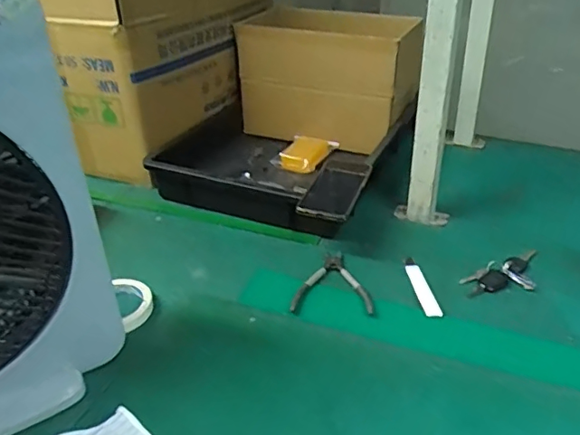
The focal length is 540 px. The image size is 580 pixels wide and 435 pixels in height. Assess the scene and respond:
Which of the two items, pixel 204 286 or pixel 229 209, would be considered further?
pixel 229 209

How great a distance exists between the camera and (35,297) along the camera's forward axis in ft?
1.791

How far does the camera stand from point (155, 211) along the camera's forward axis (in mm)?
917

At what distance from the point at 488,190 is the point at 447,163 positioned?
0.110 metres

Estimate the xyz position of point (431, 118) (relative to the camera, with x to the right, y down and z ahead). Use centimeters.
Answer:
(20.8, -14.5, 78.0)

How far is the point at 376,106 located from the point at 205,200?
0.431 metres

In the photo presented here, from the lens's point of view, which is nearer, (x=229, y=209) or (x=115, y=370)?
(x=115, y=370)

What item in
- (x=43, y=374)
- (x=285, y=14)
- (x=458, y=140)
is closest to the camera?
(x=43, y=374)

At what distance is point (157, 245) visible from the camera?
2.748 ft

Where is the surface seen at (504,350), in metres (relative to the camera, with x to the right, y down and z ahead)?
(0.252, 0.156, 0.619)

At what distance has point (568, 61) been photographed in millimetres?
1517

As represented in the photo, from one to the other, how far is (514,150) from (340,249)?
52.7 centimetres

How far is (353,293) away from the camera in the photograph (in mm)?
717

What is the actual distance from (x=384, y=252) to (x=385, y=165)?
225 millimetres

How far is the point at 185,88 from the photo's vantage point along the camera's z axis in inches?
38.72

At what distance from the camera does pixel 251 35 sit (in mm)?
1116

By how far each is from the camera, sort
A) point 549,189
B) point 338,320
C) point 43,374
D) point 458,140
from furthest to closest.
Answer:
point 458,140, point 549,189, point 338,320, point 43,374

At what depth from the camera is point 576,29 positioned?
1674 mm

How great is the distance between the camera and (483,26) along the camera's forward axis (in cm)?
100.2

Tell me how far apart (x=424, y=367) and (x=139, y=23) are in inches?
26.43

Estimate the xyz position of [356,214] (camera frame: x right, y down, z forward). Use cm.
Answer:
(11.3, -0.5, 90.9)

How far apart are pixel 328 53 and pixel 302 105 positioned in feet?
0.786

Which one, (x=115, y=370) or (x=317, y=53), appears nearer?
(x=115, y=370)
